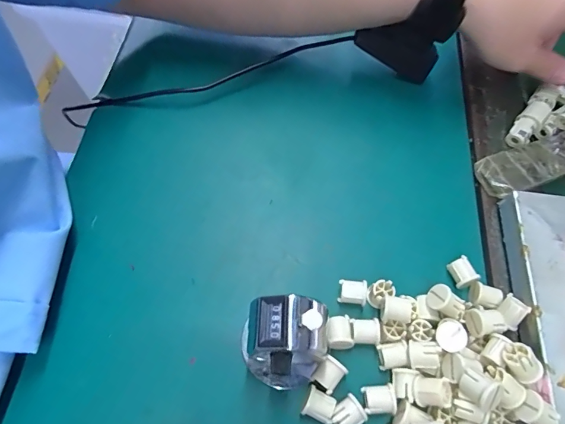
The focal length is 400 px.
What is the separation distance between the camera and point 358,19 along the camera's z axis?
1.021 ft

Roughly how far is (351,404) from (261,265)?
0.099 m

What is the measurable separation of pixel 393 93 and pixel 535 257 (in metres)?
0.178

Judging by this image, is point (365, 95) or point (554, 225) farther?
point (365, 95)

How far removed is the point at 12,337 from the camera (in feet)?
0.699

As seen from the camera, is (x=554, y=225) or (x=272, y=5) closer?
(x=554, y=225)

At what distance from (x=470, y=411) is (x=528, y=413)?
2.9cm

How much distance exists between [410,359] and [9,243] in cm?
23.9

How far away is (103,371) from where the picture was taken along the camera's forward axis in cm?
24.3

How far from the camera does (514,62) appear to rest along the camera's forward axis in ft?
0.979

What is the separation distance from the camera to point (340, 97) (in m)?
0.360

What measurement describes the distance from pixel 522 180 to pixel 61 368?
33.4 centimetres

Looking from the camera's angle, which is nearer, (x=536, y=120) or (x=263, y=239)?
(x=263, y=239)

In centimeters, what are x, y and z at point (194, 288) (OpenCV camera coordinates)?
(-5.8, 5.1, 26.3)

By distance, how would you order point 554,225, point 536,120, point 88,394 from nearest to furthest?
point 88,394, point 554,225, point 536,120

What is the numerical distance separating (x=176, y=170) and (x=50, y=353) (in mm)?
147

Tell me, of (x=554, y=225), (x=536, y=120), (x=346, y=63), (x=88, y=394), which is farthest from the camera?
(x=346, y=63)

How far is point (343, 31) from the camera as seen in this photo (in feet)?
1.070

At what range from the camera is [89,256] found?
27.0cm

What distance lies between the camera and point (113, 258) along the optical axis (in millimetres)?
270

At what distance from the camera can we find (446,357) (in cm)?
22.7

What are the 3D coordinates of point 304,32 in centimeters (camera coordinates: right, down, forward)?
(1.8, -15.1, 33.6)

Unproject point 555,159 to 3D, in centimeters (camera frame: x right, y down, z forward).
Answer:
(21.3, -4.1, 31.2)
